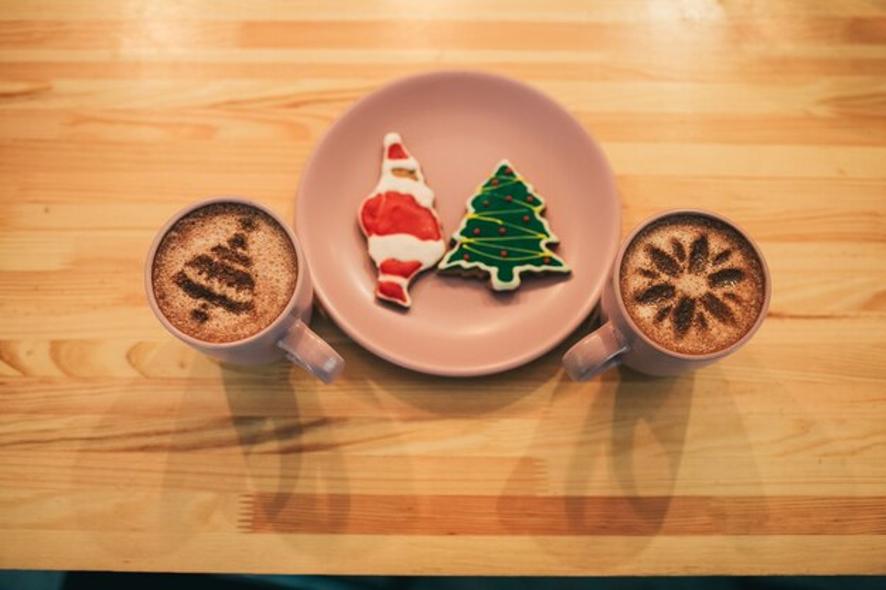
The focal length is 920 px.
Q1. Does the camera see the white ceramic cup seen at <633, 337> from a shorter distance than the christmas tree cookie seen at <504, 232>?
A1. Yes

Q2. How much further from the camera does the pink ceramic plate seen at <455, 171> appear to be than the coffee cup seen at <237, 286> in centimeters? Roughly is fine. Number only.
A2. 10

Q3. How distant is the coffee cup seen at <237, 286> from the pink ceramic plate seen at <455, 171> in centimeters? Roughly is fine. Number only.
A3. 18

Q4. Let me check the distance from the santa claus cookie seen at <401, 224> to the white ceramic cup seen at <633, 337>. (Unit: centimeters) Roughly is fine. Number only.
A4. 17

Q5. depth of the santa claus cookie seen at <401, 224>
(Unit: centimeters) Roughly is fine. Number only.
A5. 58

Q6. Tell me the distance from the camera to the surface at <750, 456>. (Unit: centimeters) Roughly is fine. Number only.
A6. 56

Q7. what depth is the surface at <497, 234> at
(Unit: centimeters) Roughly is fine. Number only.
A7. 58

